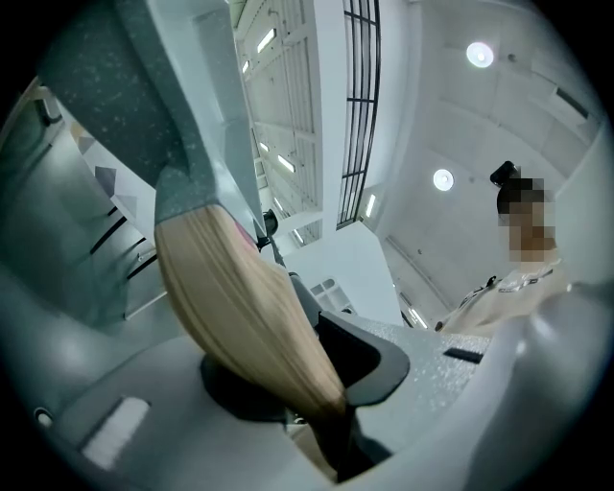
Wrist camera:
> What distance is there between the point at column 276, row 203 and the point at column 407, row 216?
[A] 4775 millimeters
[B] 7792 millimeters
[A] 4775 millimeters
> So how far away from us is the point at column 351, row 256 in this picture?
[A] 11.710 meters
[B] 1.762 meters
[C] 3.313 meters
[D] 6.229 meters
[C] 3.313 meters
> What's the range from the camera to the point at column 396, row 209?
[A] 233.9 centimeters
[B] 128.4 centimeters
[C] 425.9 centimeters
[C] 425.9 centimeters
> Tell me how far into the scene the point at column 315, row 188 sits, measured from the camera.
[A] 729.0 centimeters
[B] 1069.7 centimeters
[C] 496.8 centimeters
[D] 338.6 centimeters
[D] 338.6 centimeters
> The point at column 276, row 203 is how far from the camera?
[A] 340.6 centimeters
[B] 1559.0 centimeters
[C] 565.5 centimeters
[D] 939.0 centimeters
[C] 565.5 centimeters
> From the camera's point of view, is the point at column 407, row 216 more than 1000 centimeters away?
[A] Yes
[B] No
[B] No
